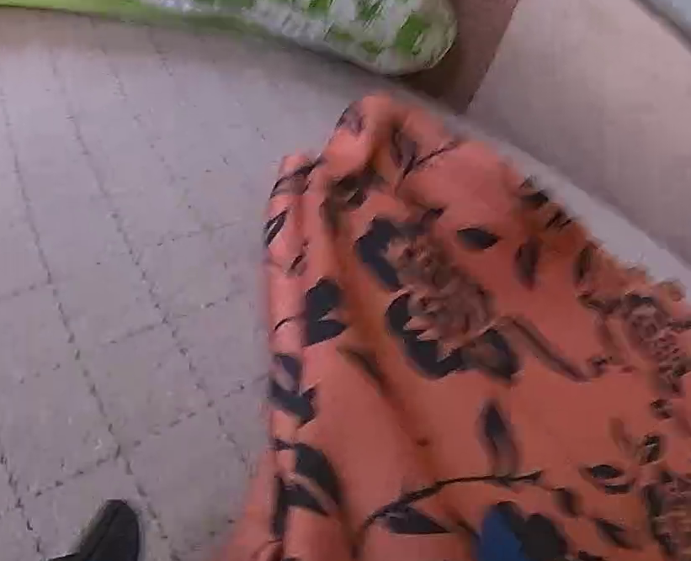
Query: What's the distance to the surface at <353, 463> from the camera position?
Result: 15.2 cm
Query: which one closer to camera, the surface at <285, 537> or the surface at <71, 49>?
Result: The surface at <285, 537>
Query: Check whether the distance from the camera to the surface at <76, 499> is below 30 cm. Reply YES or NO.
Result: YES
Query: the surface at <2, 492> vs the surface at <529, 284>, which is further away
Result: The surface at <529, 284>
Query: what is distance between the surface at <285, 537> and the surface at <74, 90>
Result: 26.8 cm
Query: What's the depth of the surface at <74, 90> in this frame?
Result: 26.1 cm
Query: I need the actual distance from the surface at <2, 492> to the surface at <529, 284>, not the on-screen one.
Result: 26.3 cm
